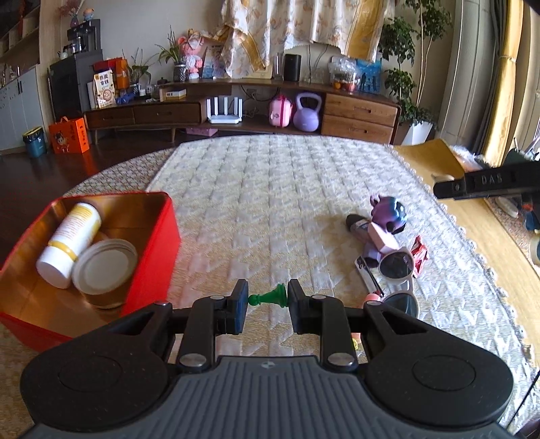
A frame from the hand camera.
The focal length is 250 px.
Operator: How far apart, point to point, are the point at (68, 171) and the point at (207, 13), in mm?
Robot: 1624
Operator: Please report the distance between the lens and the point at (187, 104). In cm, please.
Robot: 158.5
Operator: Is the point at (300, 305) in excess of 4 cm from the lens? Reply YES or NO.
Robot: YES
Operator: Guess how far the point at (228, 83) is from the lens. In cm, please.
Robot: 153.7
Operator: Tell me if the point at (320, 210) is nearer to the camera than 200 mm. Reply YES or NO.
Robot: NO
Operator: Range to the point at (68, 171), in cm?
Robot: 147.9
